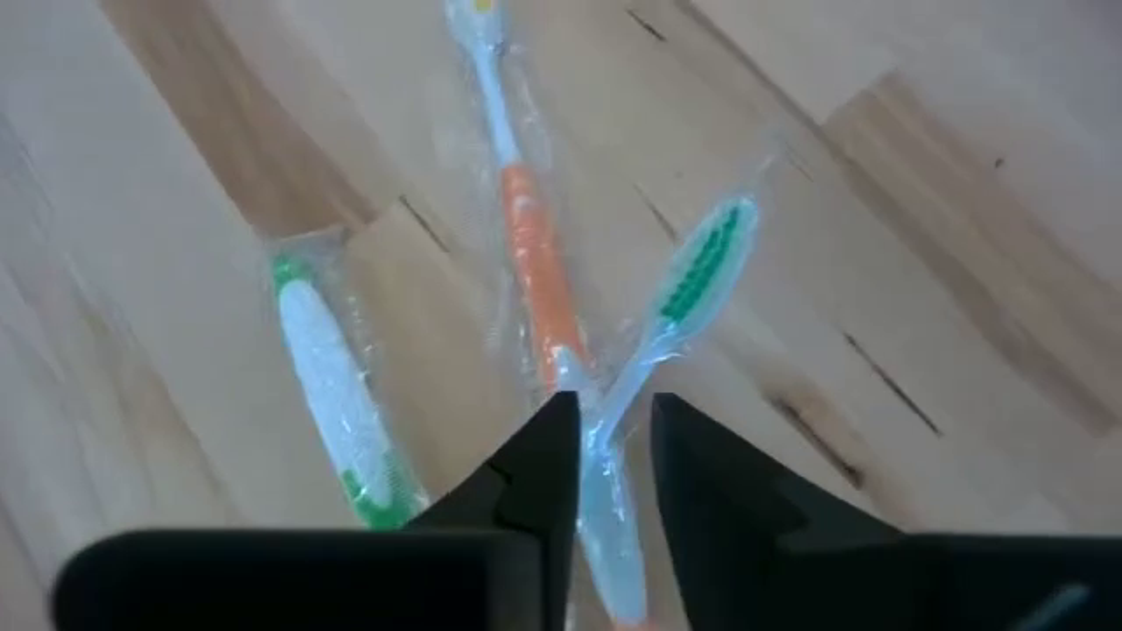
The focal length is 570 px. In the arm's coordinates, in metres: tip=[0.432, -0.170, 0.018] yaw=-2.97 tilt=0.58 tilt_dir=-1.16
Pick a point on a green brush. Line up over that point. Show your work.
Green brush: at (674, 325)
Where the gripper would land: (622, 417)
Gap right in the image ≈ 0.012 m
Gap up in the image ≈ 0.022 m
Image right, in the arm's axes = (cos(yaw), sin(yaw)) = (cos(-2.97), sin(-2.97)) = (-0.985, -0.171)
Image up, in the arm's axes = (-sin(yaw), cos(yaw)) = (0.171, -0.985)
Move = gap right * image right + gap up * image up = 0.012 * (-0.985, -0.171) + 0.022 * (0.171, -0.985) = (-0.008, -0.024) m
New position = tip + move = (0.432, -0.170) + (-0.008, -0.024) = (0.424, -0.194) m
Distance to move = sqrt((-0.008)^2 + (-0.024)^2) = 0.025 m
Lined up already (within 0.02 m)? 0.025 >= 0.02, so no
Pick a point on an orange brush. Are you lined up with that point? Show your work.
Orange brush: at (537, 279)
Where the gripper would land: (622, 417)
Gap right in the image ≈ -0.021 m
Gap up in the image ≈ 0.034 m
Image right, in the arm's axes = (cos(yaw), sin(yaw)) = (cos(-2.97), sin(-2.97)) = (-0.985, -0.171)
Image up, in the arm's axes = (-sin(yaw), cos(yaw)) = (0.171, -0.985)
Move = gap right * image right + gap up * image up = -0.021 * (-0.985, -0.171) + 0.034 * (0.171, -0.985) = (0.026, -0.030) m
New position = tip + move = (0.432, -0.170) + (0.026, -0.030) = (0.458, -0.200) m
Distance to move = sqrt(0.026^2 + (-0.030)^2) = 0.040 m
Lined up (within 0.02 m)? 0.040 >= 0.02, so no
